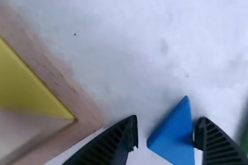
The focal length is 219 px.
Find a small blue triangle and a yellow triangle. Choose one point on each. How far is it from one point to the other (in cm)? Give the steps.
Small blue triangle: at (176, 138), depth ≈ 10.9 cm
Yellow triangle: at (15, 82), depth ≈ 9.3 cm
Offset in the image plane ≈ 7.5 cm
Depth offset = 10.9 - 9.3 = 1.6 cm
Total distance = sqrt(offset in the image plane^2 + depth offset^2) = sqrt(7.5^2 + 1.6^2) = 7.7 cm
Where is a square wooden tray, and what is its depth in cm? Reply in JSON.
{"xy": [50, 78], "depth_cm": 9.2}
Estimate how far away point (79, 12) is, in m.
0.090
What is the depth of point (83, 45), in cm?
9.5
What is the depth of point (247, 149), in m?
0.111
